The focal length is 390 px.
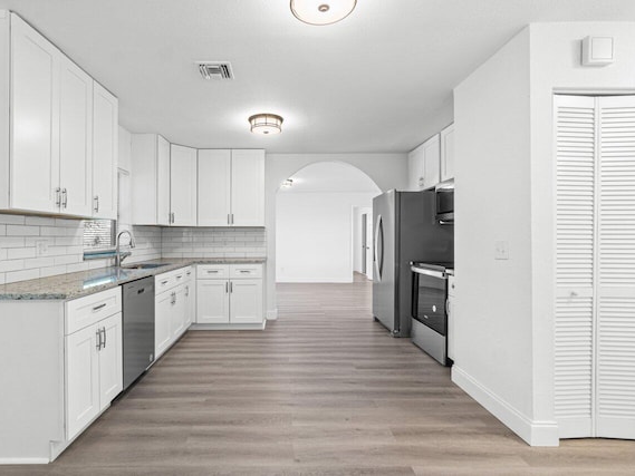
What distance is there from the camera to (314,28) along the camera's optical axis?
2221mm

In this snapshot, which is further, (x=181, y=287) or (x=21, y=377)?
(x=181, y=287)

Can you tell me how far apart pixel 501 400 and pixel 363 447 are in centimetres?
97

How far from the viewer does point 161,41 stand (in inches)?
94.3

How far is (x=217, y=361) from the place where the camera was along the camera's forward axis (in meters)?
3.69

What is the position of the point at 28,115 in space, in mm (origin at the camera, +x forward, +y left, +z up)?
(2225, 1594, 678)

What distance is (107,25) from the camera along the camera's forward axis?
2.22m

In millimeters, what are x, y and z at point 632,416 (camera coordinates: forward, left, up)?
(2136, -1782, -1011)

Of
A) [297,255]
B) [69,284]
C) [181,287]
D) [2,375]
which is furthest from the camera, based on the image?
[297,255]

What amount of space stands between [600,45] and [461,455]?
92.5 inches

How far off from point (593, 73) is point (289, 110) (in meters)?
2.39

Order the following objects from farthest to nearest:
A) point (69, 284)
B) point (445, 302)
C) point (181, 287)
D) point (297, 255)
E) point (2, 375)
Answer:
point (297, 255)
point (181, 287)
point (445, 302)
point (69, 284)
point (2, 375)

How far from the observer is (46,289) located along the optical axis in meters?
2.20

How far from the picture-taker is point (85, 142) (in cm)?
281

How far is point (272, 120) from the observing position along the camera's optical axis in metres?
3.73

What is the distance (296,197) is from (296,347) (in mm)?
6805

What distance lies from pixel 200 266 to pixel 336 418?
3003mm

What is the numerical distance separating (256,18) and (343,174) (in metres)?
5.87

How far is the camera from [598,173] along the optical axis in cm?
215

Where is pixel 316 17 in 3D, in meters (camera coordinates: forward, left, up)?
(1.97, 0.00, 1.11)

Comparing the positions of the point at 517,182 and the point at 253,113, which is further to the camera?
the point at 253,113

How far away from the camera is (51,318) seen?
208 centimetres

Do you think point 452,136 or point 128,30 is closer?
point 128,30
